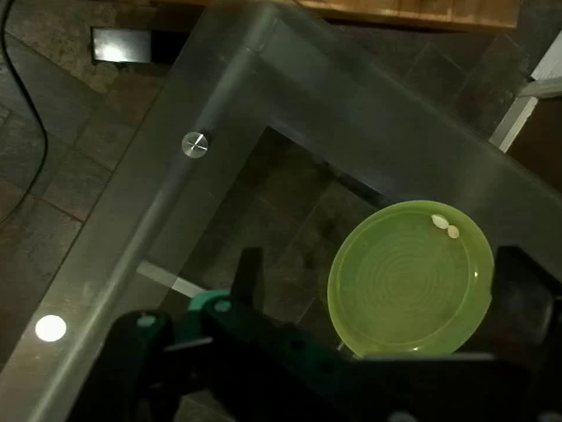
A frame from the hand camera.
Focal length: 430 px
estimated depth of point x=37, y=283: 121 cm
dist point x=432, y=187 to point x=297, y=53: 20 cm
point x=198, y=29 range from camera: 40 cm
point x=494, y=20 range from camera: 45 cm
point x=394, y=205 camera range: 43 cm
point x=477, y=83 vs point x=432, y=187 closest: Point x=432, y=187
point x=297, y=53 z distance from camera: 41 cm
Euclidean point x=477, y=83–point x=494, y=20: 86 cm
